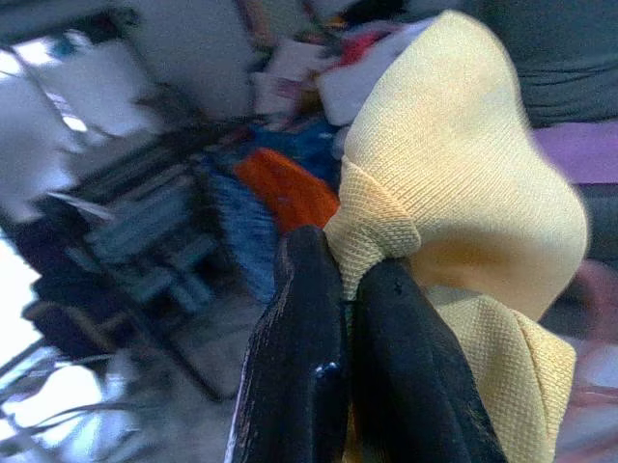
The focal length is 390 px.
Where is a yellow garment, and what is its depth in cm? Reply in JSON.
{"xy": [449, 190], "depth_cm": 8.0}
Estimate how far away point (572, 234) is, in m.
0.10
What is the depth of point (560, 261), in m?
0.10
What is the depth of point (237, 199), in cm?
90.8
